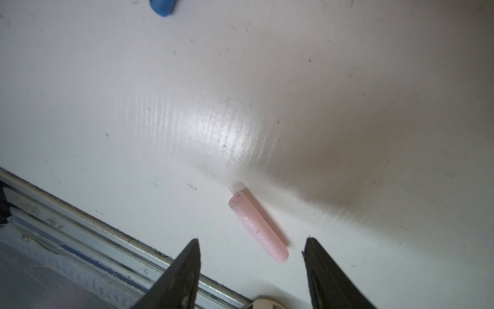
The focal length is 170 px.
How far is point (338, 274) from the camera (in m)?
0.065
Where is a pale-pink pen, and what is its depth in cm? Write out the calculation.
Position in the image: (251, 218)
Endpoints: (234, 195), (284, 261)
Size in pixels = √((284 − 234)² + (261 − 195)²) = 83 px
True size ≈ 5.9 cm
Depth = focal length × true size / size in pixels = 170 × 5.9 / 83 = 12.1 cm
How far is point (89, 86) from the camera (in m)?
0.122
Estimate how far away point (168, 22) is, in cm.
9.5
